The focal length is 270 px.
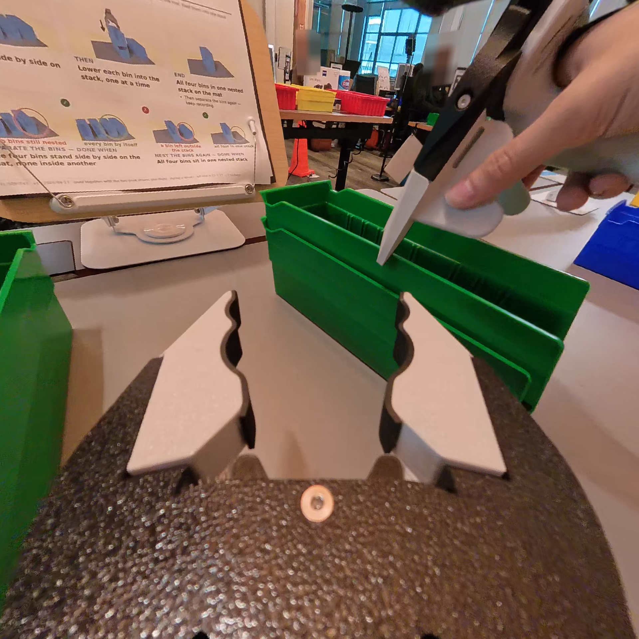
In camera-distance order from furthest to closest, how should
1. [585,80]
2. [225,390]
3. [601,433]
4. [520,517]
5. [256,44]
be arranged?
[256,44]
[601,433]
[585,80]
[225,390]
[520,517]

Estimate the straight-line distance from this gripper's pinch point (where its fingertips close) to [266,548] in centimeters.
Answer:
12.1

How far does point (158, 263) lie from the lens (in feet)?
1.269

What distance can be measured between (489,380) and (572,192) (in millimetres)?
149

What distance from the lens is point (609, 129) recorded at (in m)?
0.113

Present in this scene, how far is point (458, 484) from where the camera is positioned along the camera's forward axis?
0.057 m

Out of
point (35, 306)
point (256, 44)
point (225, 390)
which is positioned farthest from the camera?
point (256, 44)

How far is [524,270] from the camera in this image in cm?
22.1

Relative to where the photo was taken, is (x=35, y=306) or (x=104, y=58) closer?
(x=35, y=306)

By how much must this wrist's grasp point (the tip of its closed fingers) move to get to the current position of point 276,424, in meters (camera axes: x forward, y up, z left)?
(0.078, -0.104, 0.037)

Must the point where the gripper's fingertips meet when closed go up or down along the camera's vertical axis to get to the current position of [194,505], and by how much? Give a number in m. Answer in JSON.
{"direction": "down", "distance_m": 0.049}

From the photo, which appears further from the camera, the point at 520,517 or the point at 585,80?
the point at 585,80

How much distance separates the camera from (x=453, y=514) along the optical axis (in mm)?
49

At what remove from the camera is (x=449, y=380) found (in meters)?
0.081

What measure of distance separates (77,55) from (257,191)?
0.203 meters

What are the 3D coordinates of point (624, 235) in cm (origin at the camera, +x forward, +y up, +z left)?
(48.5, 15.3, -55.3)

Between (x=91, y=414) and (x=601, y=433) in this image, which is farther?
(x=601, y=433)

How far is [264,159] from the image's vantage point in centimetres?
36.8

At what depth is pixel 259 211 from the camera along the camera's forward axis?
0.569 m

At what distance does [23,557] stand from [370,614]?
18.8 centimetres

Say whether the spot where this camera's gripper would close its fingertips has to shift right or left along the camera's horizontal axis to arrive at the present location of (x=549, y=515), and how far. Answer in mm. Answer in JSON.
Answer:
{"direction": "right", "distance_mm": 45}

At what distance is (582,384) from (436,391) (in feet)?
1.144

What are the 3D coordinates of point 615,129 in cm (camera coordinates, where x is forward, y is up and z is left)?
(11.2, 7.9, -12.4)

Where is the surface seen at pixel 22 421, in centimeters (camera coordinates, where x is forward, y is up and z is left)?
(15.7, -5.9, 17.3)

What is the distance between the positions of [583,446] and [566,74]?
0.289 m

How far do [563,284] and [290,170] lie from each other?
3570 mm

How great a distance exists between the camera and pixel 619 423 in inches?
10.56
